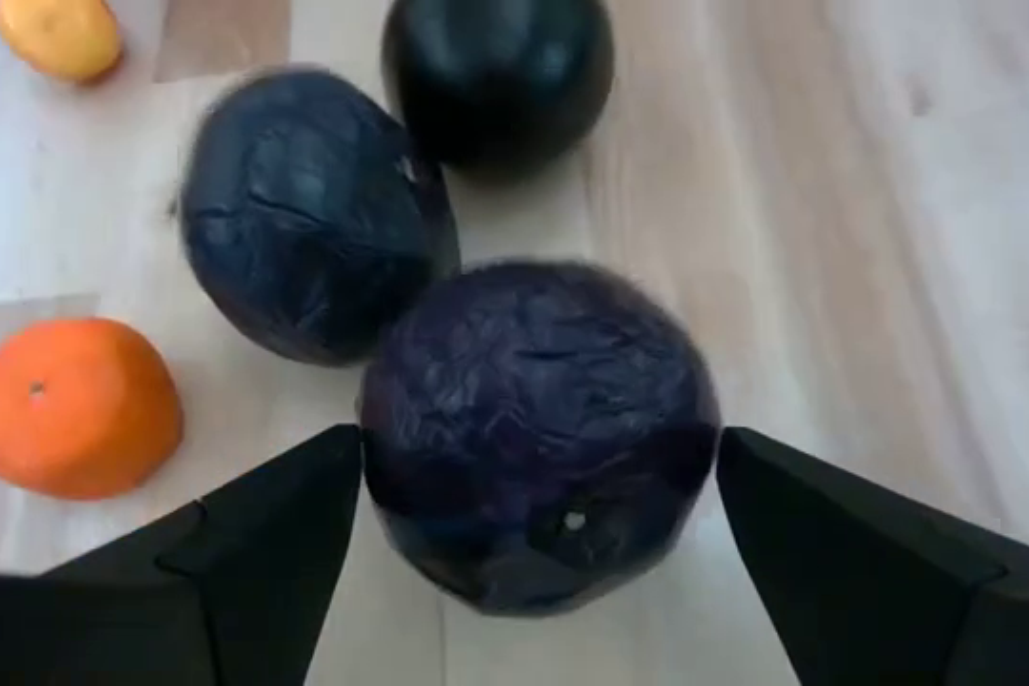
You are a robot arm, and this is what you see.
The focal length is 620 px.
Which of the orange fruit at [73, 399] or the dark purple fruit at [540, 408] would a right-to-left scan of the image pass over second? -> the orange fruit
Which side of the orange fruit at [73, 399], left or right from the camera's view, is farther from the dark purple fruit at [540, 408] for a hand to reach in? -> left
